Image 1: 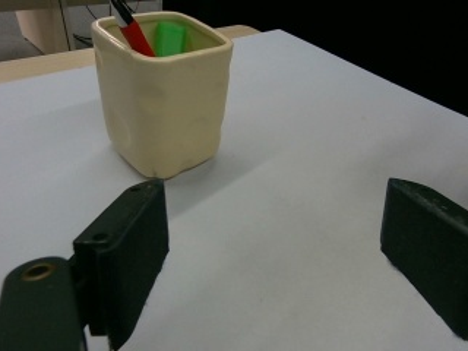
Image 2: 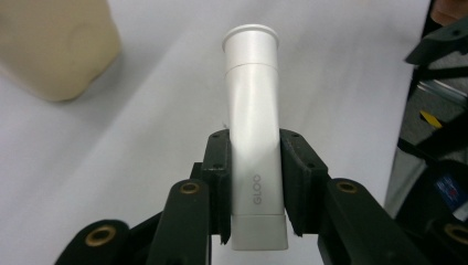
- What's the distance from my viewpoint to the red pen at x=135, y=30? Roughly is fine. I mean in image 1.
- 0.20 m
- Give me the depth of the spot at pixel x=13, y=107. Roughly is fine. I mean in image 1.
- 0.33 m
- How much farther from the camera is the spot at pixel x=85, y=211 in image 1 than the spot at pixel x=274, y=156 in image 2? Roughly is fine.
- 0.17 m
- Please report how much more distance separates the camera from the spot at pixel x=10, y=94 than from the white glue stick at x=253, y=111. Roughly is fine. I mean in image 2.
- 0.11 m
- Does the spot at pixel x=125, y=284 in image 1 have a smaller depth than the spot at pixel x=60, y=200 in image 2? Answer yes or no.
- Yes
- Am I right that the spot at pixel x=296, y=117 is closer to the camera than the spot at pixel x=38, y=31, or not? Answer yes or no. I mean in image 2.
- No
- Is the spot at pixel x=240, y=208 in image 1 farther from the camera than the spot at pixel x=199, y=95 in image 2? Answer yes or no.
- Yes
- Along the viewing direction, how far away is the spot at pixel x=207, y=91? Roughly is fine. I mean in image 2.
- 0.22 m
